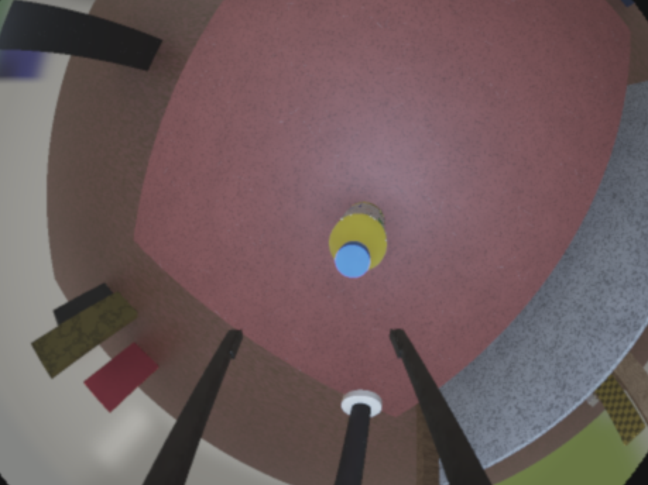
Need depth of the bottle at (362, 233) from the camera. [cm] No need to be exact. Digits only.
23
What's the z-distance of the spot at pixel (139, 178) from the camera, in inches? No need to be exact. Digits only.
59
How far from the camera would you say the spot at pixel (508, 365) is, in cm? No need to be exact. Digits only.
43
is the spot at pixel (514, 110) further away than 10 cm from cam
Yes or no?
yes
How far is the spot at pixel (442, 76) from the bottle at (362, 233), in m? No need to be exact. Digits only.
0.27
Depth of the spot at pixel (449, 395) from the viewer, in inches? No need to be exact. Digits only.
22
